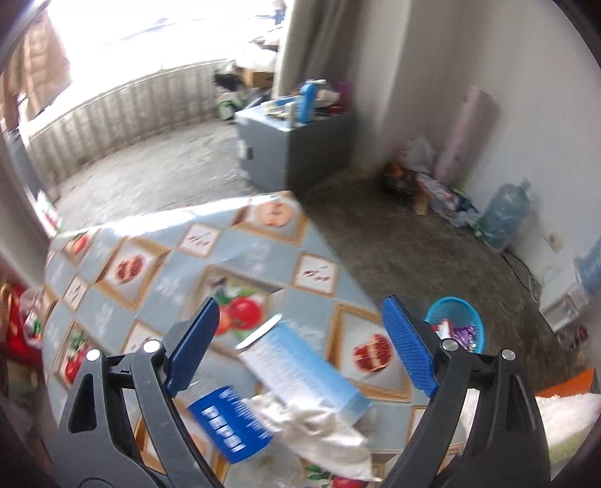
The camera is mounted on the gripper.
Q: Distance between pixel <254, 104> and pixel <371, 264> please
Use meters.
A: Close to 1.216 m.
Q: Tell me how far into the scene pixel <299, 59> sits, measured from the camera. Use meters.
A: Roughly 0.988 m from the viewpoint.
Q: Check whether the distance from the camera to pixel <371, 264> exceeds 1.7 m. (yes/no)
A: No.
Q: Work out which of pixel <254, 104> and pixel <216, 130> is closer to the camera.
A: Pixel <254, 104> is closest.
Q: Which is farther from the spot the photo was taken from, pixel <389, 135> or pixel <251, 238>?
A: Probably pixel <389, 135>.
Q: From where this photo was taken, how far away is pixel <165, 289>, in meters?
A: It's roughly 0.310 m from the lens.
